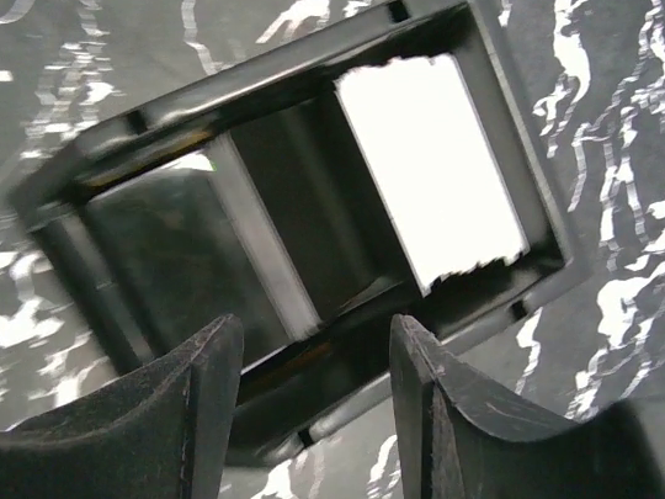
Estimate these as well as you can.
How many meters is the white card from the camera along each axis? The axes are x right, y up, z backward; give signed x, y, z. (0.034, 0.035, -0.203)
